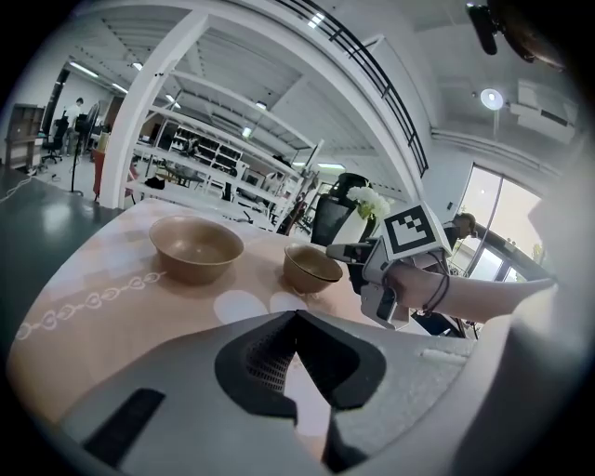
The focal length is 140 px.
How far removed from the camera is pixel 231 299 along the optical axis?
156mm

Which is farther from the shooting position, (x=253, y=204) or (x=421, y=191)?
(x=421, y=191)

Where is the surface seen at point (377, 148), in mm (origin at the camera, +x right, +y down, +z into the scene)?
(1370, -1524, 1881)

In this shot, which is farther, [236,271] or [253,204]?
[253,204]

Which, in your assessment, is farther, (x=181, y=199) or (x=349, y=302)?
(x=181, y=199)

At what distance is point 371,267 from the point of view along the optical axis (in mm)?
162

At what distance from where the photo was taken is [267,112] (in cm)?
114.1

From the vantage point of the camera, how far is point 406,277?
142 millimetres

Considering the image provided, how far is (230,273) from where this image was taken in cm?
19.6

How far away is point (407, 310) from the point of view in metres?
0.158

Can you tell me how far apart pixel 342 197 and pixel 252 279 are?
0.659 metres

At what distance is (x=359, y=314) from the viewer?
9.97 inches

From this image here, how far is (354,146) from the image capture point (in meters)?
2.621

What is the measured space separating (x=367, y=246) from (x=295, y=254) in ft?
0.457

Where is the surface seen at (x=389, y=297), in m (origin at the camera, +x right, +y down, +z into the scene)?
(0.119, 0.073, 0.152)

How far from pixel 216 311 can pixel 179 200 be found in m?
1.672

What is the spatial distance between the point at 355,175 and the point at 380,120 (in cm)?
191.5
